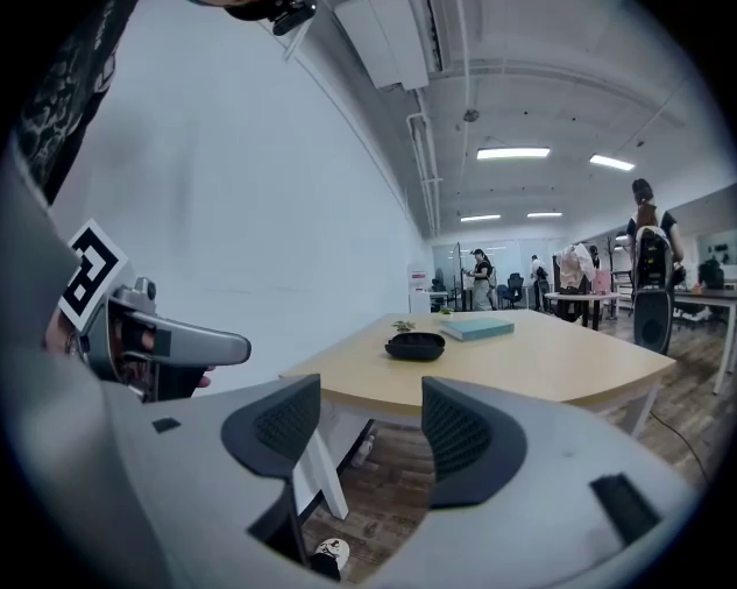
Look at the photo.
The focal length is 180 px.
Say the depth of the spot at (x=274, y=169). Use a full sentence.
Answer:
The distance between the lens and the spot at (x=274, y=169) is 47.3 cm.
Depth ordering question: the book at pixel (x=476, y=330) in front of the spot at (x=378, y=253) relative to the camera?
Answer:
yes
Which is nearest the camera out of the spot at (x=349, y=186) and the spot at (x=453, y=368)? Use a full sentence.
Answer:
Comparing how far the spot at (x=349, y=186) and the spot at (x=453, y=368) are from the camera, the nearer is the spot at (x=453, y=368).
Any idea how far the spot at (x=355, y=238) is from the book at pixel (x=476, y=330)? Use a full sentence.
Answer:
In the real scene, the spot at (x=355, y=238) and the book at pixel (x=476, y=330) are separated by 80.8 cm, point to point.
